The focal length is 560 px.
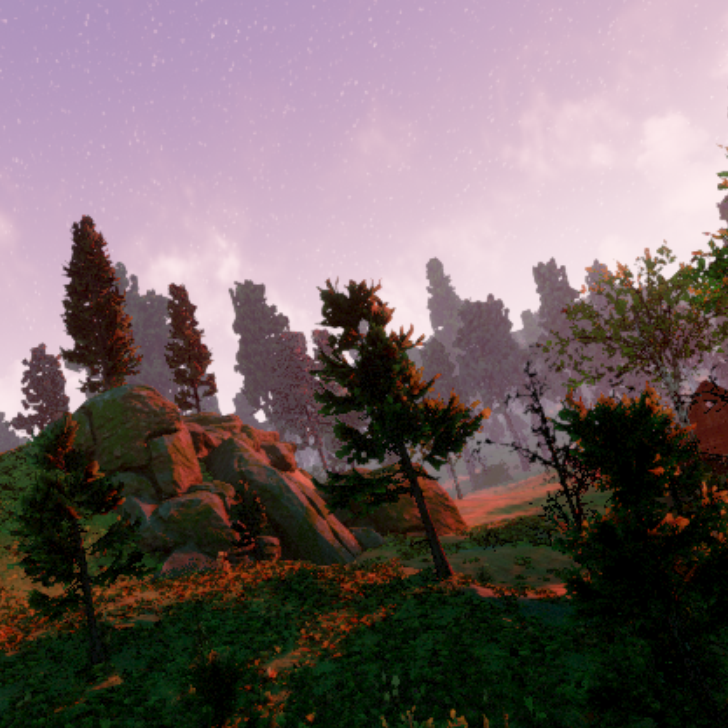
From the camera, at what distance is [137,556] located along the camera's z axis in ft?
42.7

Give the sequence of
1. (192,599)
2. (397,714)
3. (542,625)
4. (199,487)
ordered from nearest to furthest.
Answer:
(397,714) → (542,625) → (192,599) → (199,487)

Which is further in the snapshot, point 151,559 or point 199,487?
point 199,487

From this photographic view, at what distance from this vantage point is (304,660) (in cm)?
1372

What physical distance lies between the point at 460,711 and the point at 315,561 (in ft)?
57.2

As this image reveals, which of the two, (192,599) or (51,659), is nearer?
(51,659)

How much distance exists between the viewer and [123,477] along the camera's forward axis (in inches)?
1076

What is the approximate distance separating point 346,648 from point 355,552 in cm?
1499

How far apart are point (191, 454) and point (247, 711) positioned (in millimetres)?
19756

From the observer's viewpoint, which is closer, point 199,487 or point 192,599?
point 192,599

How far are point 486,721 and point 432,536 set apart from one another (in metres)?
17.3

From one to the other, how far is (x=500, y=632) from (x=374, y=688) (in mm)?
4171

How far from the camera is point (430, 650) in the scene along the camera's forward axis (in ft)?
46.9

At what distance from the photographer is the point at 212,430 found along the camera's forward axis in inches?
1690

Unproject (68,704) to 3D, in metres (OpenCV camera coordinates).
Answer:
(-6.47, 7.47, 11.51)

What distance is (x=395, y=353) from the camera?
1912 cm

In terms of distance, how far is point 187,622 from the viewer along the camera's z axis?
620 inches

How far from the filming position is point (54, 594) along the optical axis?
2167 cm

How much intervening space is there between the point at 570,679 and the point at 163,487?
20999 millimetres

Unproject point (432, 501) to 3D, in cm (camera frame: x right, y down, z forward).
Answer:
(431, 904, 3642)

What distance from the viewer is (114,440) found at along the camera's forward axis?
2818cm

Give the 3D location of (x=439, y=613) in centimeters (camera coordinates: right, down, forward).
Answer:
(217, 741, 1646)

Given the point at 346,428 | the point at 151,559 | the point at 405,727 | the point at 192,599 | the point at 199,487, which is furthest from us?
the point at 199,487
